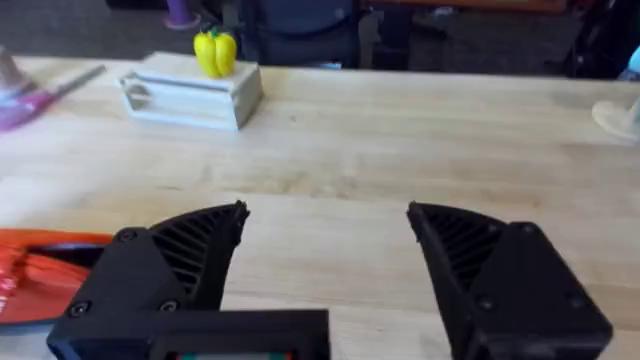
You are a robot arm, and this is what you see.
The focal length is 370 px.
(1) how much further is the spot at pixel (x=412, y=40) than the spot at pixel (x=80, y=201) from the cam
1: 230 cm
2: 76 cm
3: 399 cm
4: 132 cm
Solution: 1
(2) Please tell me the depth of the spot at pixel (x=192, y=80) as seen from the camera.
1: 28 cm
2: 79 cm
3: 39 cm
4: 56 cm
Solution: 4
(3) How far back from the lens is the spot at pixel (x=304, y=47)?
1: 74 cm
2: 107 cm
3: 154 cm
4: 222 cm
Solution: 3
